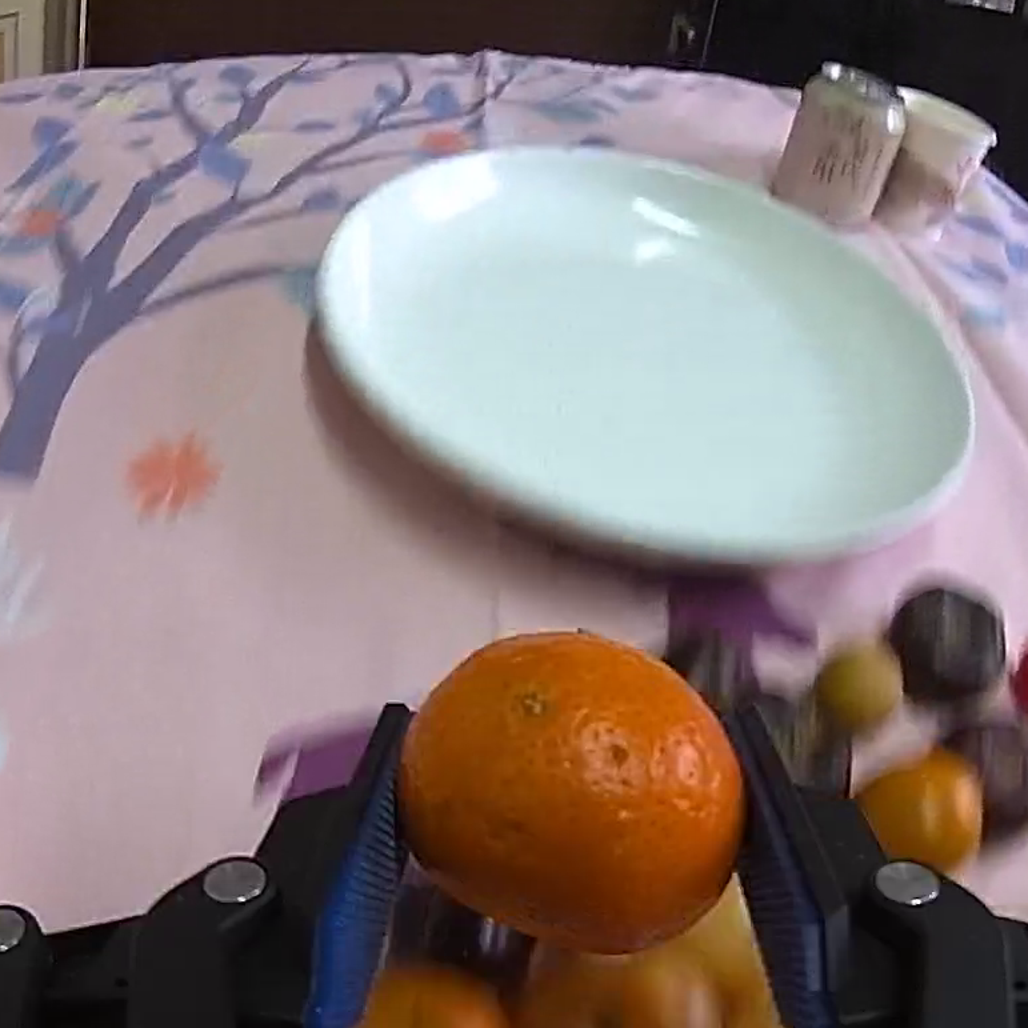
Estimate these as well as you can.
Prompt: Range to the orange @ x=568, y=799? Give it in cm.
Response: 8.6 cm

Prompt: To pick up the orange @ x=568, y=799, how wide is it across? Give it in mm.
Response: 42 mm

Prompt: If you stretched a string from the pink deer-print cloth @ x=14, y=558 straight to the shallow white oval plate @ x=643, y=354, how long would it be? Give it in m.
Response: 0.241 m

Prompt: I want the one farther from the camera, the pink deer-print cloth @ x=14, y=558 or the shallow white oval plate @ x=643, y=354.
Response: the shallow white oval plate

